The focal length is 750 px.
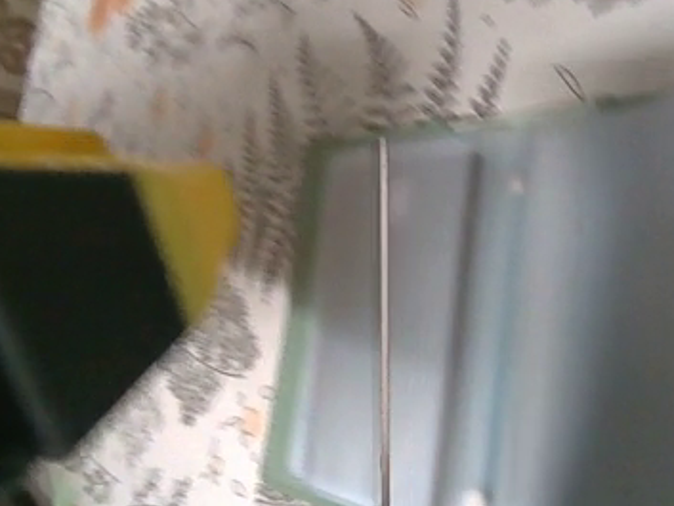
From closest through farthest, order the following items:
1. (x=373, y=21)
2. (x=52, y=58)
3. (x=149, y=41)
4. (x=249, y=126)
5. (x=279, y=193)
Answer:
(x=373, y=21) < (x=279, y=193) < (x=249, y=126) < (x=149, y=41) < (x=52, y=58)

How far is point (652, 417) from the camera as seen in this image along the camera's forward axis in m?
0.13

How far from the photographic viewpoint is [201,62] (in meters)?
0.32

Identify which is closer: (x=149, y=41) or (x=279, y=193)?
(x=279, y=193)

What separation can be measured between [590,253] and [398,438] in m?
0.07

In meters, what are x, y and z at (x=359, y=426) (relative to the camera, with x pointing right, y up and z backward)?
(0.006, -0.048, -0.204)

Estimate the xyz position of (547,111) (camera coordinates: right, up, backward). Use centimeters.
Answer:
(4.8, 3.2, -16.9)

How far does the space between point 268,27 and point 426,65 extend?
9.7 cm

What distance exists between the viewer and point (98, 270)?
0.14 m

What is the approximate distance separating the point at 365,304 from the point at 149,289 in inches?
2.99

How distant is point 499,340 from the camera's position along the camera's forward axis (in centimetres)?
16.4

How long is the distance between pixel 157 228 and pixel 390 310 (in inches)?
2.83

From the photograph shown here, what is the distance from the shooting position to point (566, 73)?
0.544 ft

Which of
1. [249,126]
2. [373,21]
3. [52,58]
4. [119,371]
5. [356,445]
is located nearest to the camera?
[119,371]

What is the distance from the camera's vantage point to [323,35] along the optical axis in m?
0.25

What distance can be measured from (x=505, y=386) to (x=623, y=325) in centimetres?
3.2

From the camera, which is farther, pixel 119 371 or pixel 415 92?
pixel 415 92

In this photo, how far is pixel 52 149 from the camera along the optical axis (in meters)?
0.25

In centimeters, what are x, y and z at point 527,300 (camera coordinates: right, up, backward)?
(4.1, -1.0, -16.0)

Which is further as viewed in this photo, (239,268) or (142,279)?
(239,268)

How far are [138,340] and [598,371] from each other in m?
0.09

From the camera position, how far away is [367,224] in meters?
0.21

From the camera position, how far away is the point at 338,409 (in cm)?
21.2
